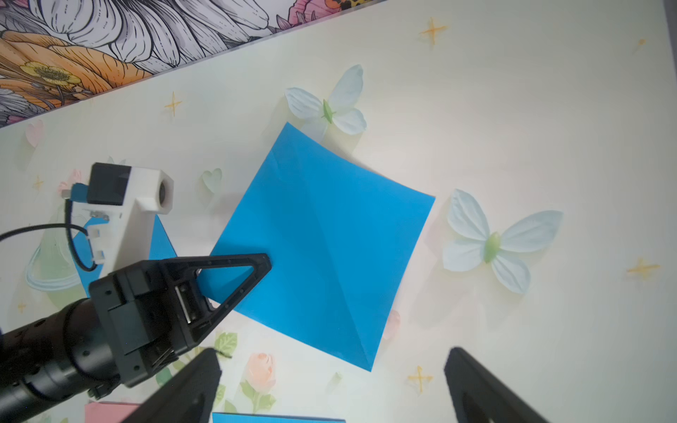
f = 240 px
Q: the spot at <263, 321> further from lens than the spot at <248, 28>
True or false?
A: False
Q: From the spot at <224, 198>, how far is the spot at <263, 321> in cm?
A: 19.0 cm
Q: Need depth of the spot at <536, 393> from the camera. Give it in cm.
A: 24.5 cm
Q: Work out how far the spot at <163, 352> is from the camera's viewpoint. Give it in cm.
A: 16.4 cm
